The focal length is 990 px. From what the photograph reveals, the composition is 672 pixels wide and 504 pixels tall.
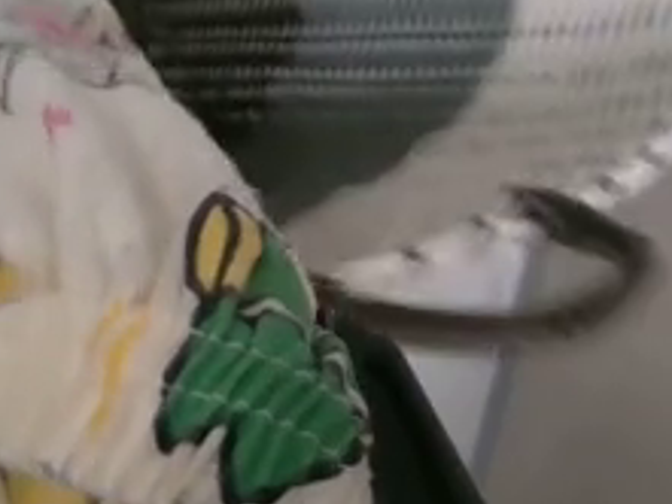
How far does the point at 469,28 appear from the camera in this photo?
57.7 centimetres

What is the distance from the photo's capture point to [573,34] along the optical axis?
21.10 inches

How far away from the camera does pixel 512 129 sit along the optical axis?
0.483 metres

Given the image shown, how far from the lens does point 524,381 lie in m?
1.060

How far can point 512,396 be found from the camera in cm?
106.2

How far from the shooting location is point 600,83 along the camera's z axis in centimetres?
49.1

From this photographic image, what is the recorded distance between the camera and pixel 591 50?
520 millimetres

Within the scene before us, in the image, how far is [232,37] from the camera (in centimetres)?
66.8

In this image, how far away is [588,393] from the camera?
1019mm
